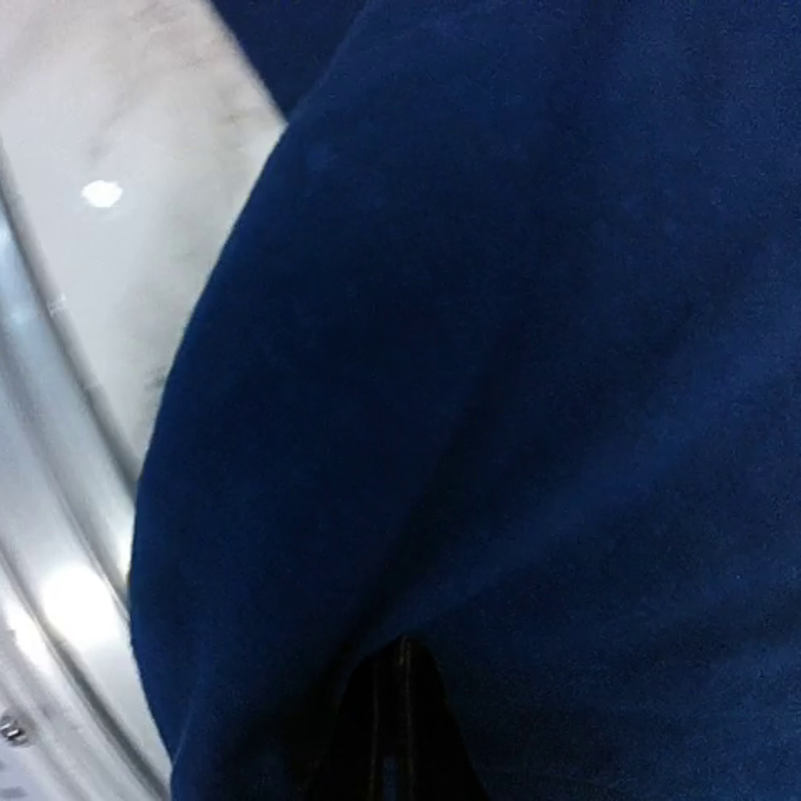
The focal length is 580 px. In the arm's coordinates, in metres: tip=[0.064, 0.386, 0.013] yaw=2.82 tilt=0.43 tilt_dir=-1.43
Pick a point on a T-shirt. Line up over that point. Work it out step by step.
T-shirt: pixel (541, 387)
Spot straight below the gripper: (378, 683)
Offset right in the picture ≈ 0.027 m
Offset up in the picture ≈ 0.053 m
Picture right, in the arm's axes = (cos(yaw), sin(yaw)) = (cos(2.82), sin(2.82)) = (-0.949, 0.316)
Picture up, in the arm's axes = (-sin(yaw), cos(yaw)) = (-0.316, -0.949)
Move = offset right × picture right + offset up × picture up = 0.027 × (-0.949, 0.316) + 0.053 × (-0.316, -0.949) = (-0.042, -0.042) m
Goal = tip + move = (0.064, 0.386) + (-0.042, -0.042) = (0.022, 0.344) m
Distance to move = √((-0.042)² + (-0.042)²) = 0.059 m
Lined up already (within 0.02 m)? 0.059 ≥ 0.02, so no
